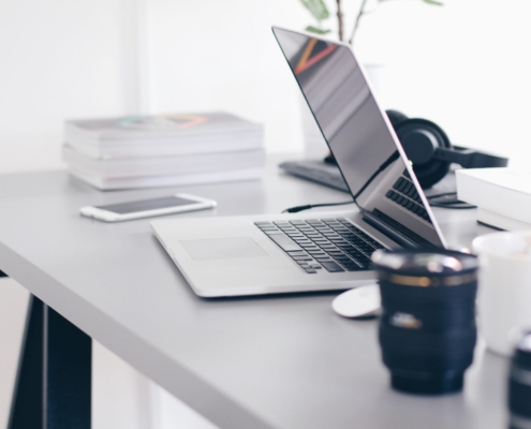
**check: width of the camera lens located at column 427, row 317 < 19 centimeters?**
yes

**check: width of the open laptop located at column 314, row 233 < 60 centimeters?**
yes

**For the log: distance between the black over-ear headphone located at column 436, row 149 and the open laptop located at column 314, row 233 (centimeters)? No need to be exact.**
35 centimeters

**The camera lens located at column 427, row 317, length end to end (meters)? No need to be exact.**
0.12 meters

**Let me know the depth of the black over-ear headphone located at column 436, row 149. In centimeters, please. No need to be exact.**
172 centimeters

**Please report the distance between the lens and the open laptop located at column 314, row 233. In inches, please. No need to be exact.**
57 inches

